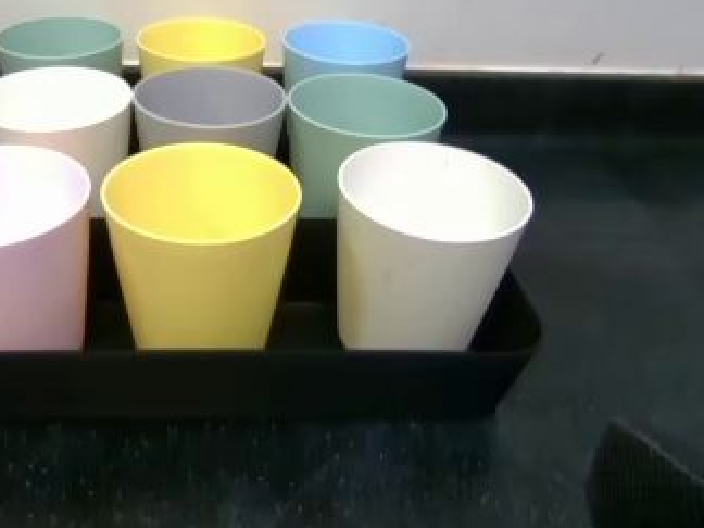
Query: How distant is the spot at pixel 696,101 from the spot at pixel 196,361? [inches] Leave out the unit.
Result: 17.1
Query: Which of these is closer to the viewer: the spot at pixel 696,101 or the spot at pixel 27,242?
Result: spot at pixel 27,242
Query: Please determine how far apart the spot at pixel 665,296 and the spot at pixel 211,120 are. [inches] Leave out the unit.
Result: 9.9
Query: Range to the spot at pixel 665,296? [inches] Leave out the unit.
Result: 15.7
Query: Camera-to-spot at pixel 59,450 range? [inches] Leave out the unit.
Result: 10.2
